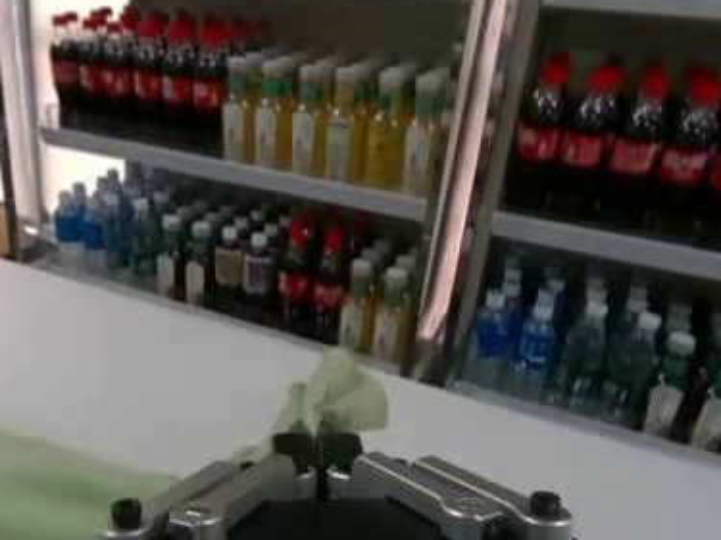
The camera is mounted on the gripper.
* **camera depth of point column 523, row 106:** 107 cm
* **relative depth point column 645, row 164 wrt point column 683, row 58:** -21 cm
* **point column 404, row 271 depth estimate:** 121 cm
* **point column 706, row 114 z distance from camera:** 99 cm
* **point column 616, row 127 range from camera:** 105 cm
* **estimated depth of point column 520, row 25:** 101 cm
